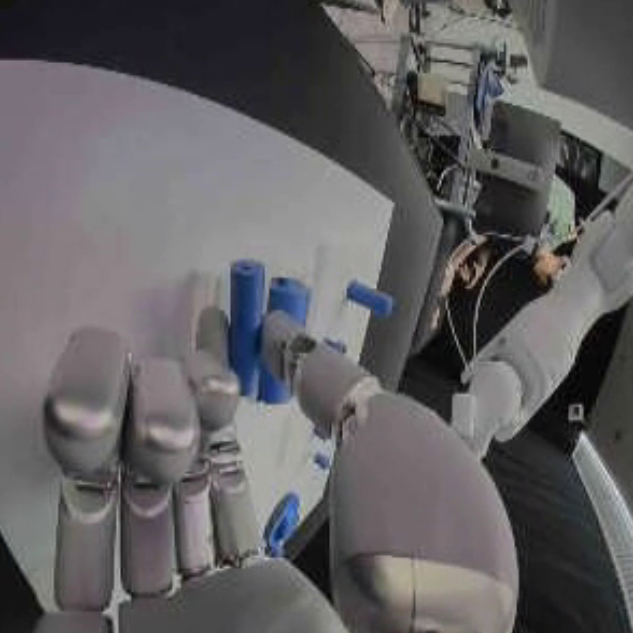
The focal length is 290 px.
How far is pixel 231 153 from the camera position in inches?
5.60

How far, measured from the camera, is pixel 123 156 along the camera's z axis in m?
0.10

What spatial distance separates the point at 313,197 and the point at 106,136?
0.15 m

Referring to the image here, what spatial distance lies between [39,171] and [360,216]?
0.846 ft

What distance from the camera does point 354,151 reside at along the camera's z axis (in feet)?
0.82

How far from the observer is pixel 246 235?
0.537ft

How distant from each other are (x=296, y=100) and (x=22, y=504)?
0.779 feet

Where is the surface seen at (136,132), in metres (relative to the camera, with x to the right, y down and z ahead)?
(-0.070, -0.066, 0.098)

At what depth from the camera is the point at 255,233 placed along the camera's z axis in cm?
16.9

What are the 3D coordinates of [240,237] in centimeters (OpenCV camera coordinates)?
(-4.2, -3.7, 16.0)

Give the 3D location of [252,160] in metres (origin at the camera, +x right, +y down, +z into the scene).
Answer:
(-0.033, -0.072, 0.156)

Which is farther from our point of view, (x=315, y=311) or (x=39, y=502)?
(x=315, y=311)

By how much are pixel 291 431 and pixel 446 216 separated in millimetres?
1238

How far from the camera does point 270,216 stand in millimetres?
177

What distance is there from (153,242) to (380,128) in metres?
0.25

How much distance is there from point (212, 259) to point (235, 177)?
0.04 m

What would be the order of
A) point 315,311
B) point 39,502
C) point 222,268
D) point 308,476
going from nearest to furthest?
1. point 39,502
2. point 222,268
3. point 315,311
4. point 308,476

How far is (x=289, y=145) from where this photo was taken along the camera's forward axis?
0.585 ft

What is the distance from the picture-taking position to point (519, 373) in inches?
15.26

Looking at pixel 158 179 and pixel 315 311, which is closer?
pixel 158 179

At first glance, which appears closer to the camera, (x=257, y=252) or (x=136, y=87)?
(x=136, y=87)

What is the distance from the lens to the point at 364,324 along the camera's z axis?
376mm

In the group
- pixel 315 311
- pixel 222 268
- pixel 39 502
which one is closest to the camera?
pixel 39 502
